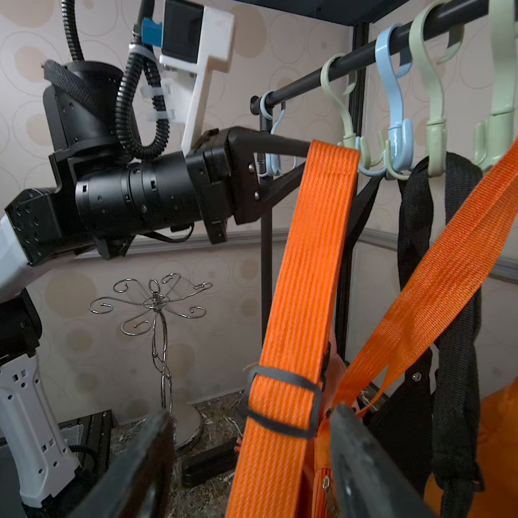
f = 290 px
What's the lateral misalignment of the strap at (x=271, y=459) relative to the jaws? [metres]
0.010 m to the right
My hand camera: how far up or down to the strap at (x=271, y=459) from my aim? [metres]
0.081 m down
